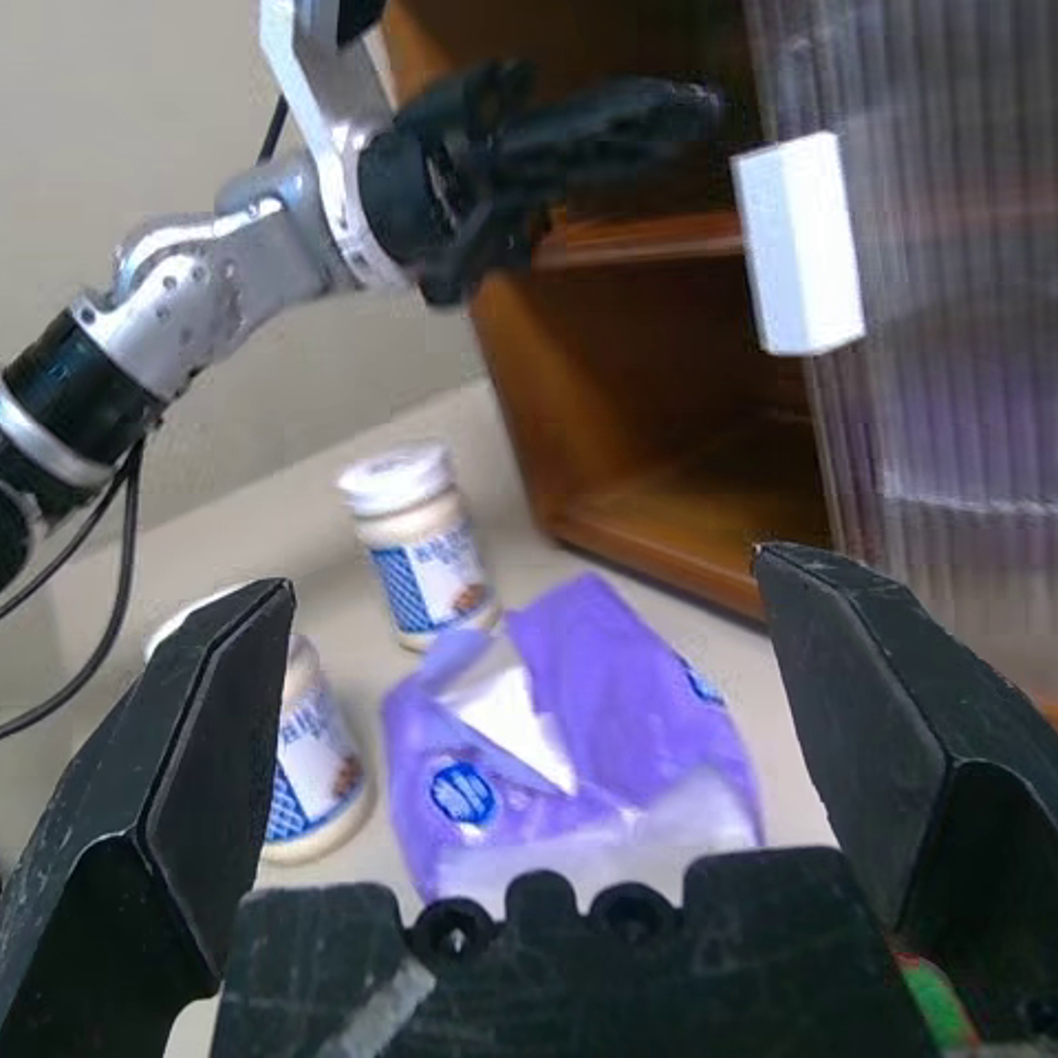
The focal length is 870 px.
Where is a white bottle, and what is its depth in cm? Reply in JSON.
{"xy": [404, 497], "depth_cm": 40.0}
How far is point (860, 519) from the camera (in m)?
0.271
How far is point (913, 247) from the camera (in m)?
0.227
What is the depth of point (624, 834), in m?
0.225
